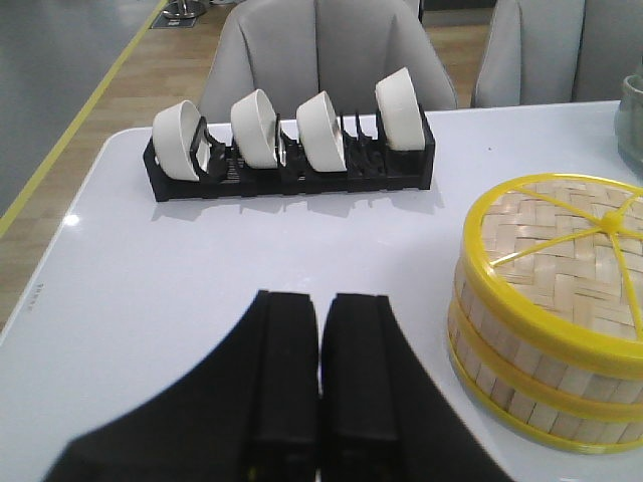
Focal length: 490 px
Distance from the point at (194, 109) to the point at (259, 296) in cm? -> 66.6
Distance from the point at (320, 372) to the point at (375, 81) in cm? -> 93.1
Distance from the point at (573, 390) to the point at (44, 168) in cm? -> 239.1
